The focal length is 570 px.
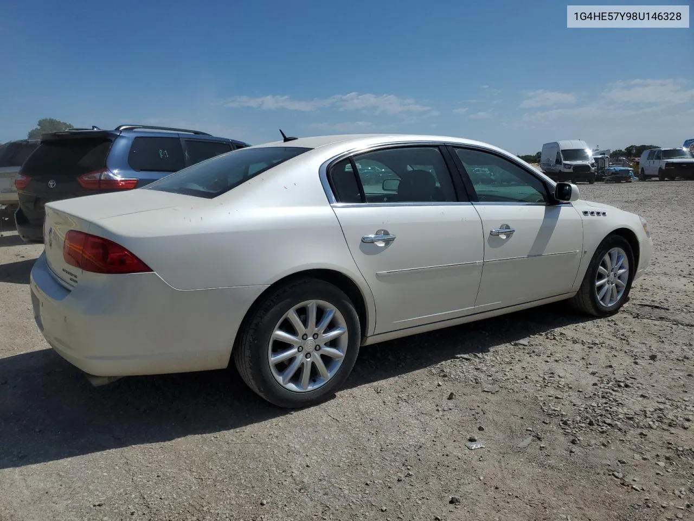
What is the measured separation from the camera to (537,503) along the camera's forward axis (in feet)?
7.88

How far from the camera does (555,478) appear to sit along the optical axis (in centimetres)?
258

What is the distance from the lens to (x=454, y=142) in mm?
4129

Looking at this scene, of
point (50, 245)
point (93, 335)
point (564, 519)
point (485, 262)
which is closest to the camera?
point (564, 519)

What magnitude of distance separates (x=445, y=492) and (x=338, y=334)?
1103 millimetres

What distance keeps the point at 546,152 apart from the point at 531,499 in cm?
3167

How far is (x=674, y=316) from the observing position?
193 inches

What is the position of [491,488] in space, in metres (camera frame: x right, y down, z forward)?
(0.63, 1.00, 2.51)

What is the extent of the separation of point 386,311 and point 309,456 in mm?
1071

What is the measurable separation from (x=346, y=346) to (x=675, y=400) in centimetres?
194

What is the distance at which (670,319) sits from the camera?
482cm

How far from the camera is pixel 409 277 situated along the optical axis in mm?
3539

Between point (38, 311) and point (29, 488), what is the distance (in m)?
1.06

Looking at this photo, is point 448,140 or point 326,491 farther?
point 448,140

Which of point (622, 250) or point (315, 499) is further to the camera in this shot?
point (622, 250)

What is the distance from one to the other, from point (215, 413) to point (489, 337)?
226cm

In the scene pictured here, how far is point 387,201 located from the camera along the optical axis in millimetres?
3598

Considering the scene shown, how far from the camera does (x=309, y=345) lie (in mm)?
3213

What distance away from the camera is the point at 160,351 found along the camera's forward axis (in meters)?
2.83

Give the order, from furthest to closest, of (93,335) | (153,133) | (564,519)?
(153,133)
(93,335)
(564,519)

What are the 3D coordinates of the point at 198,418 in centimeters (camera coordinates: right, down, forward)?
(-81, 86, 313)

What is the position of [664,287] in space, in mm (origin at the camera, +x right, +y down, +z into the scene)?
(3290, 278, 5949)

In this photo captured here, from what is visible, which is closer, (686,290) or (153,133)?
(686,290)
